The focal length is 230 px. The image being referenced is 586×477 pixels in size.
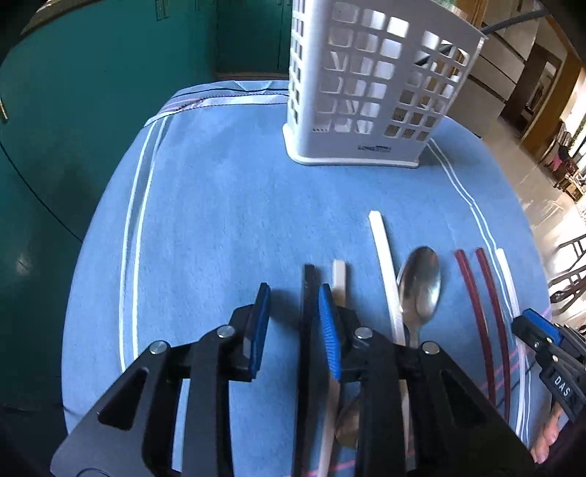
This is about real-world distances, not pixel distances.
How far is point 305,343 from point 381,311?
0.052 metres

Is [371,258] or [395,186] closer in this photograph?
[371,258]

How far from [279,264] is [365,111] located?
0.128m

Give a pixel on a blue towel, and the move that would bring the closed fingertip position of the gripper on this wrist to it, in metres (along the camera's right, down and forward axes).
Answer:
(219, 205), offset (-0.053, -0.055, 0.026)

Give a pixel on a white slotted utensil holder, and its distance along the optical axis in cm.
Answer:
[370,91], 13.0 cm

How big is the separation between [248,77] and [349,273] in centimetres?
167.9

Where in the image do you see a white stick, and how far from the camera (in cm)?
(383, 257), 14.1 cm

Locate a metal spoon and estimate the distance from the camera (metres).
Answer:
[419,282], 0.128 metres

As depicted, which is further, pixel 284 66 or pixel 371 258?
pixel 284 66

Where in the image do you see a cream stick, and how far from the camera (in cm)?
(338, 278), 13.7 cm

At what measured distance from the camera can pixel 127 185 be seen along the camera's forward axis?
15.7cm

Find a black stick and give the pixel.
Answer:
(310,293)

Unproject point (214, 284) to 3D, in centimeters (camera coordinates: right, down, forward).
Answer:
(-4.8, 3.1, 12.8)

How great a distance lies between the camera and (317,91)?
0.129 m

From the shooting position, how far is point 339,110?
0.144m

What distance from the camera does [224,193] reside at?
0.162m

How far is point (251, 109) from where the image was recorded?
218mm

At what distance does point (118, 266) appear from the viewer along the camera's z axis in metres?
0.123

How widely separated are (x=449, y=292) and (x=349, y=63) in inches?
6.96

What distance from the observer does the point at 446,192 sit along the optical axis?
0.191m

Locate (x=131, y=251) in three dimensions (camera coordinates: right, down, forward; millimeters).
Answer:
(-115, 13, 130)

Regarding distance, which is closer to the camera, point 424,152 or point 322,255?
point 322,255

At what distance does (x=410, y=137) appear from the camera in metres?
0.169
